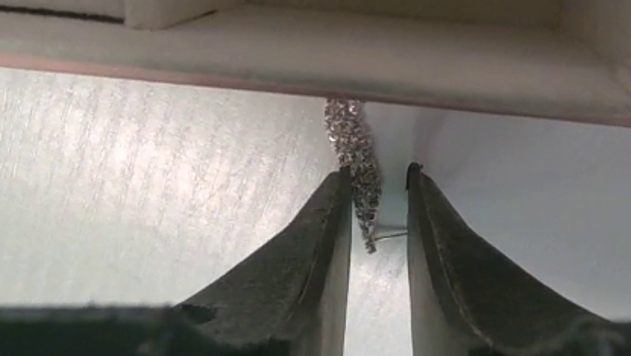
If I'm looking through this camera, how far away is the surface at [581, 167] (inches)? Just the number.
5.6

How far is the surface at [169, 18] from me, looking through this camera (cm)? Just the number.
6.7

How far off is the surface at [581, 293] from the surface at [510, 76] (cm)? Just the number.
11.4

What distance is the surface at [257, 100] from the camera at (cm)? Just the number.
15.0

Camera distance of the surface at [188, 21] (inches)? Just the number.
2.9

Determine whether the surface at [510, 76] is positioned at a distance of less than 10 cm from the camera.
yes

